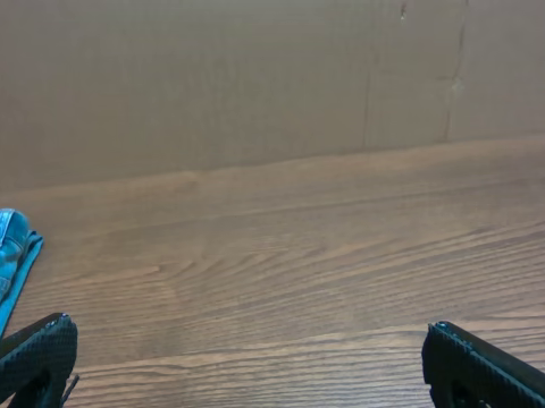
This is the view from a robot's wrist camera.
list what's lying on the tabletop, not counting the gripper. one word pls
Fabric
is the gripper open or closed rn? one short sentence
The gripper is open.
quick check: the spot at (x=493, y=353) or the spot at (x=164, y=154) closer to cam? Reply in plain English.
The spot at (x=493, y=353), it seems.
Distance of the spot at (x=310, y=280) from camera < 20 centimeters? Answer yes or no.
no
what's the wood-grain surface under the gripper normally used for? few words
putting things on
